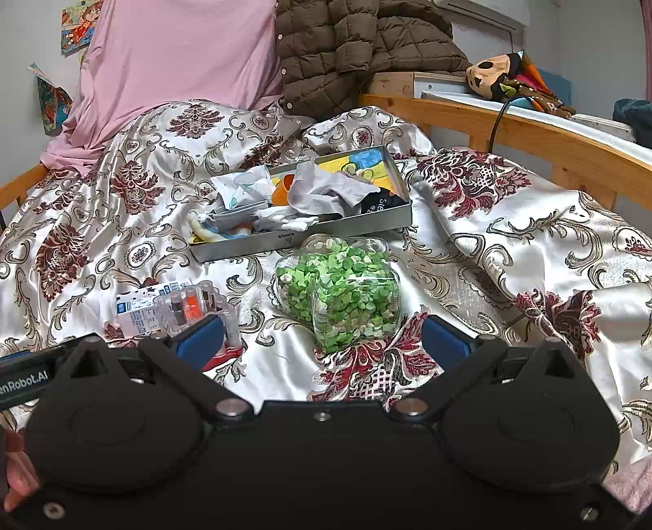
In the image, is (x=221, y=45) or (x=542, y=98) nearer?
(x=542, y=98)

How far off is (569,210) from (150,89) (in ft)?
4.718

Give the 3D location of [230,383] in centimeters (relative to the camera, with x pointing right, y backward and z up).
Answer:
(-9.9, -27.8, -13.2)

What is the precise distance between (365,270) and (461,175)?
24.0cm

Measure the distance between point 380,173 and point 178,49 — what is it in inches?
43.80

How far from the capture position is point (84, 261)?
0.441 metres

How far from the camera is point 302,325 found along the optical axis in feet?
1.121

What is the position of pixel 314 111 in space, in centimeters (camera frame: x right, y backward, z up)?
(-4.6, -96.8, 48.4)

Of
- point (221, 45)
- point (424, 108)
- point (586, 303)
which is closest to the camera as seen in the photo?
point (586, 303)

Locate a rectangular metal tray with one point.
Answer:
(299, 238)

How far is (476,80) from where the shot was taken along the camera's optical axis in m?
0.623

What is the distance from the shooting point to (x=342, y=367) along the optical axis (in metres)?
0.281

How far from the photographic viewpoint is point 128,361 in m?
0.074

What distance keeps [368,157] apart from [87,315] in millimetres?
596

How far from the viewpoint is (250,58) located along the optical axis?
1.122 m

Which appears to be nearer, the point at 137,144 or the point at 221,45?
the point at 137,144

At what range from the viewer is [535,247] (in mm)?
311

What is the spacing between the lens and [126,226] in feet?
1.871
